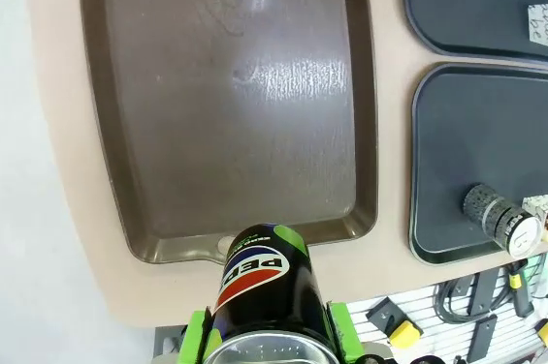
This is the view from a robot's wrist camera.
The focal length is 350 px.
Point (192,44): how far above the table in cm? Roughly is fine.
0 centimeters
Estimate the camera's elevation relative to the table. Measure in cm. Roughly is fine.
37 centimeters
